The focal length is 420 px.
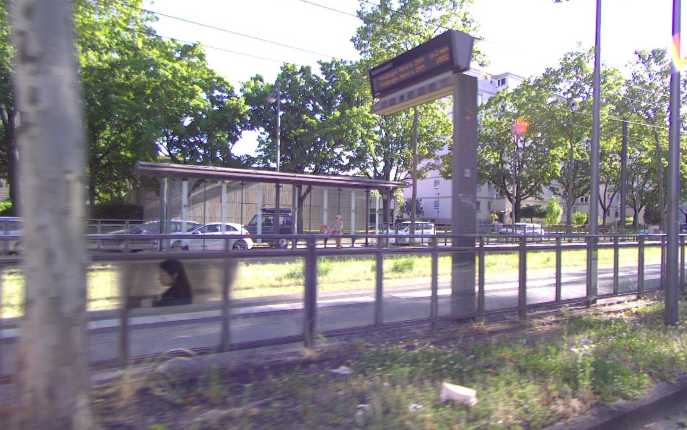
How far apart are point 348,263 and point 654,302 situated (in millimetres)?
7454

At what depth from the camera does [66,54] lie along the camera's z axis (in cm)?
202

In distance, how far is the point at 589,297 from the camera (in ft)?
20.0

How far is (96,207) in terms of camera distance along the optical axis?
34.2 m

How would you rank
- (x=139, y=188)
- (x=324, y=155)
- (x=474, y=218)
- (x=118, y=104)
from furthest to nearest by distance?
(x=139, y=188)
(x=324, y=155)
(x=118, y=104)
(x=474, y=218)

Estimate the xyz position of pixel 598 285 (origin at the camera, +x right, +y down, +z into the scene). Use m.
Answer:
(4.32, 1.14, 7.24)

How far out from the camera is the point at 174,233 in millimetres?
3067

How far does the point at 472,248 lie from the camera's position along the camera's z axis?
4721 millimetres

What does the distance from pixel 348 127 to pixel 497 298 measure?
74.8 feet

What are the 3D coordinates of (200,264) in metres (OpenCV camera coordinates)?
(-3.70, 1.24, 10.94)

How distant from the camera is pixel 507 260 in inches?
517

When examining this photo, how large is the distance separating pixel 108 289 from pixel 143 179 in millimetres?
29817

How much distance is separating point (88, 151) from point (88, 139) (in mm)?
1258

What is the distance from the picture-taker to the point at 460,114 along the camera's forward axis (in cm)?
479

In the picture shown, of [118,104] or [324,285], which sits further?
[118,104]

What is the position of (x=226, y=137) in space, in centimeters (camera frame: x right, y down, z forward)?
(-783, -498, 2840)

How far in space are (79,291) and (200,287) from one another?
76.0 inches

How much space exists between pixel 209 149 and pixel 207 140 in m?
0.78

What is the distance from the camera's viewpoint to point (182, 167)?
1233cm

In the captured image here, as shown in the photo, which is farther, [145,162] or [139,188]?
[139,188]

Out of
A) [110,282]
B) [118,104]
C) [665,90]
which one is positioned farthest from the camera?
[118,104]

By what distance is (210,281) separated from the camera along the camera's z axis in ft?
27.3

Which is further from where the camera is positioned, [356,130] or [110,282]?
[356,130]
